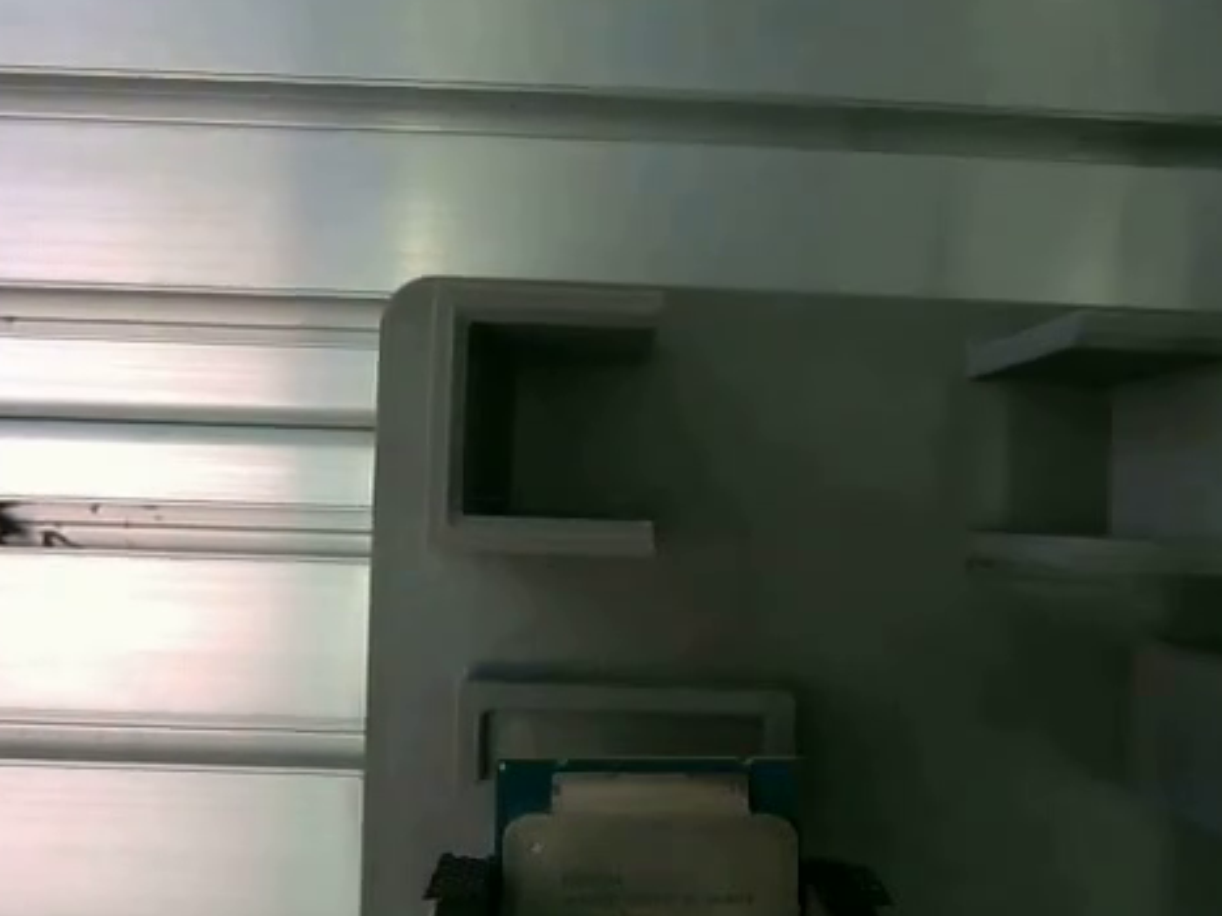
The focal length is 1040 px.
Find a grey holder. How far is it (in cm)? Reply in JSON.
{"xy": [1131, 427], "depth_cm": 18.2}
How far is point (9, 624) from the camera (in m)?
0.192
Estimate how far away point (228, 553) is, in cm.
19.3
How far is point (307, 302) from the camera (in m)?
0.193
